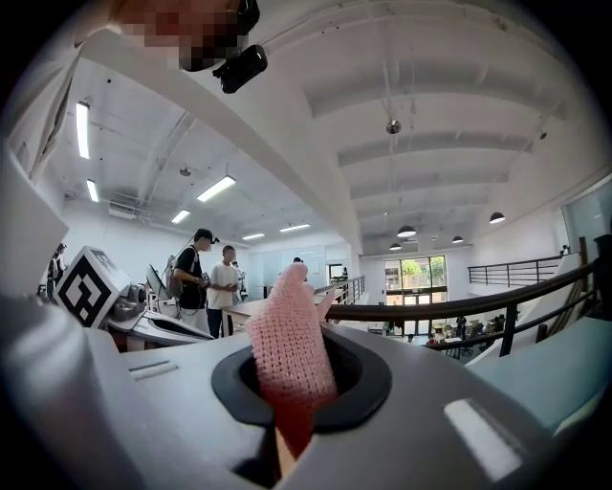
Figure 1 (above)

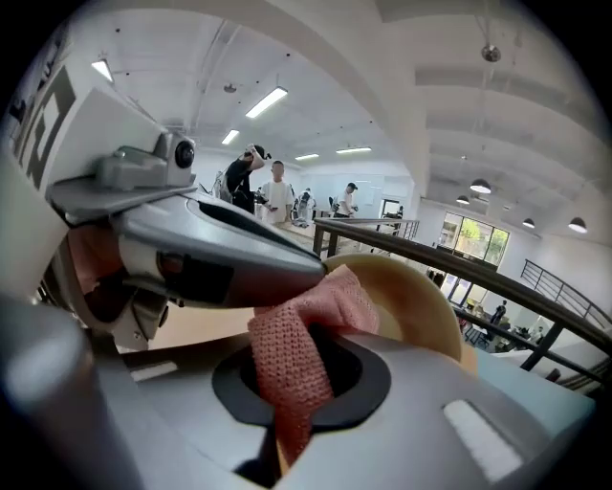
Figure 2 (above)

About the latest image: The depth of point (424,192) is 523 centimeters.
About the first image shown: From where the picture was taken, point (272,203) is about 505 centimeters away.
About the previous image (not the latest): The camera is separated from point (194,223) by 536 centimeters.
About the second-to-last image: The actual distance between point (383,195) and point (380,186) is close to 46 centimeters.
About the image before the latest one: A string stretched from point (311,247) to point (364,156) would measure 409 centimeters.
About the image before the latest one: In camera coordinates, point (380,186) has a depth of 403 centimeters.
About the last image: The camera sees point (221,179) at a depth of 135 centimeters.
